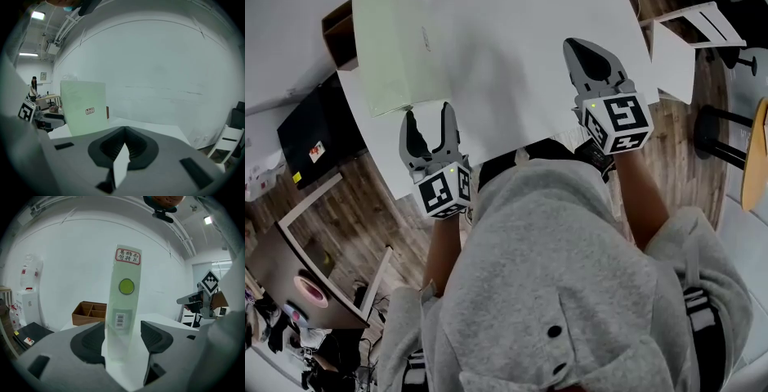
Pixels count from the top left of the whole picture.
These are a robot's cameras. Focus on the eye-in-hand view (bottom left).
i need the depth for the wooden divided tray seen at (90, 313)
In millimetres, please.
About 306 mm
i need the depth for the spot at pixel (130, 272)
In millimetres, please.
About 99 mm
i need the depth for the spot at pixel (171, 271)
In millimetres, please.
About 1104 mm
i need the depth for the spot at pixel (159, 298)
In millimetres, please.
About 976 mm
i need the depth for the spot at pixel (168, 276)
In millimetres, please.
About 1054 mm
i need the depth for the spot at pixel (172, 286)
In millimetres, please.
About 1143 mm
